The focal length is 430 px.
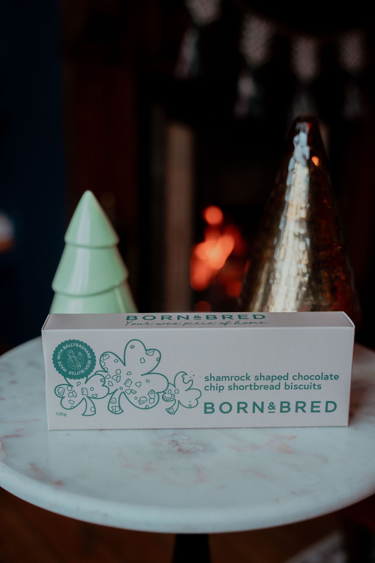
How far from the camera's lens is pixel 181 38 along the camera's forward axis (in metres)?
1.56

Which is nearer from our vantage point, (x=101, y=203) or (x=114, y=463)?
(x=114, y=463)

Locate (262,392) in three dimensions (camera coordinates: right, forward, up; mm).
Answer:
(79, 452, -117)

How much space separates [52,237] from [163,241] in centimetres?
44

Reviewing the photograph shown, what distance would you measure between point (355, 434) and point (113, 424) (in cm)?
25

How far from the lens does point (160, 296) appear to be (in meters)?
1.84

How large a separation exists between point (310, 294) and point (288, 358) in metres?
0.12

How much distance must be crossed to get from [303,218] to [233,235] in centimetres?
147

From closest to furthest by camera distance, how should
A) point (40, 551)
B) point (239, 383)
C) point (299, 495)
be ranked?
point (299, 495) < point (239, 383) < point (40, 551)

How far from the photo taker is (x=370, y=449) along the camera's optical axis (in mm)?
427

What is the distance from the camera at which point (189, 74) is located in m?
1.54

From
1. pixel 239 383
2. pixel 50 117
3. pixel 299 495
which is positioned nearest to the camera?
pixel 299 495

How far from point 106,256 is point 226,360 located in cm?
22

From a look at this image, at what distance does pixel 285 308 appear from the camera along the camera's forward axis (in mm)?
539

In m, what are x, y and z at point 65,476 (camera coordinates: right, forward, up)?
(-0.11, 0.38, -0.17)

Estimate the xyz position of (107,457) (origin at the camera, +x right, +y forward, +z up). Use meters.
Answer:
(-0.08, 0.41, -0.17)

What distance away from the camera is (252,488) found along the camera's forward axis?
37cm

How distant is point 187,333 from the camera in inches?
17.1

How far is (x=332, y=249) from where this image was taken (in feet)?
1.77

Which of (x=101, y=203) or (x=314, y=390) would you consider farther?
(x=101, y=203)

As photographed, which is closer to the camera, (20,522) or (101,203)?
(20,522)

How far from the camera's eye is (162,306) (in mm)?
1861

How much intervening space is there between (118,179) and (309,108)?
36.7 inches
